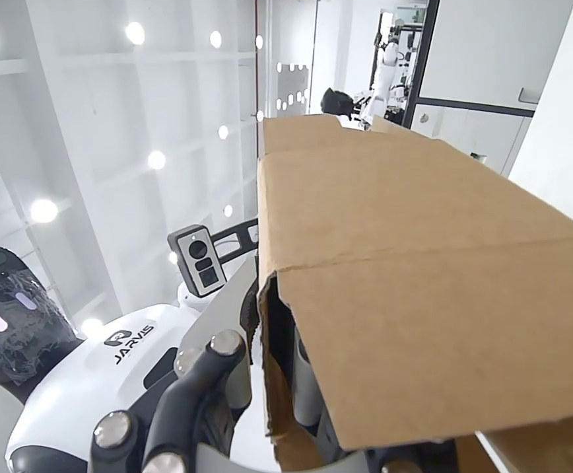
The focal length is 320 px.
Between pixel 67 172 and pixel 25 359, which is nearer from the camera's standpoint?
pixel 25 359

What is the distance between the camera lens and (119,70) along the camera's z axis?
3648 millimetres

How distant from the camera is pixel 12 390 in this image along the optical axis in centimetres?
43.1

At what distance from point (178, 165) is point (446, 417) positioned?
5.064 m

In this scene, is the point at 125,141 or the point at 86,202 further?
the point at 125,141

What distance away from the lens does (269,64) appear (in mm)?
6766

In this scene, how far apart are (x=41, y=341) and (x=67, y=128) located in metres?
3.176

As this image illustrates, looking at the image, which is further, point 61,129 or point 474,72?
point 61,129

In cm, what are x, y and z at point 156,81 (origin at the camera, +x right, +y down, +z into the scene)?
(-169.9, -197.1, 421.0)

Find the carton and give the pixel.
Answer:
(410,255)

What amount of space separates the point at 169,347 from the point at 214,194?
5360mm

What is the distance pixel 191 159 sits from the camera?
499.0cm

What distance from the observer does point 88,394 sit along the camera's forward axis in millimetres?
343

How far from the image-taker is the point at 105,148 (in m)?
3.512

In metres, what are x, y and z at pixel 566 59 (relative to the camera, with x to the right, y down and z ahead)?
(0.437, -0.280, 0.480)

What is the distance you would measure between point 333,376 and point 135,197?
14.354 feet

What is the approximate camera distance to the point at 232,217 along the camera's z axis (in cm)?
606.8

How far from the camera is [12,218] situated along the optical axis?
2558 mm
